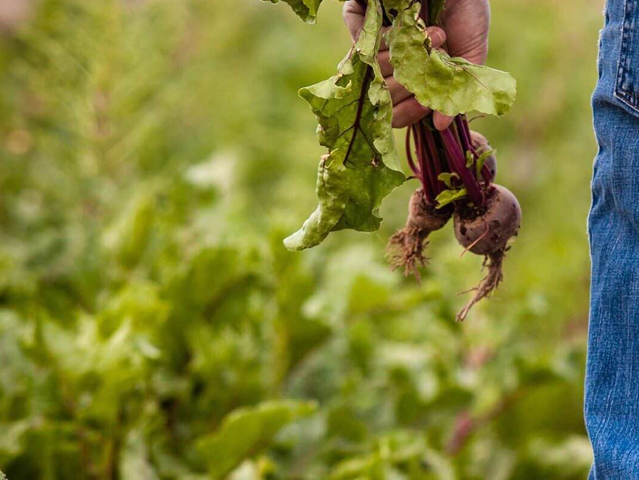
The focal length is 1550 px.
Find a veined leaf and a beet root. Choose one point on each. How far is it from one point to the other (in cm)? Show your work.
Veined leaf: pixel (351, 142), depth: about 131.0 cm
Beet root: pixel (488, 236), depth: about 143.4 cm
Offset in the image plane: about 13.9 cm
Depth offset = 143.4 - 131.0 = 12.4 cm
Total distance = sqrt(offset in the image plane^2 + depth offset^2) = sqrt(13.9^2 + 12.4^2) = 18.6 cm
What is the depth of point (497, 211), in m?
1.426
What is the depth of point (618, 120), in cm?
129.4
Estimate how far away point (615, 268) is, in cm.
130.6
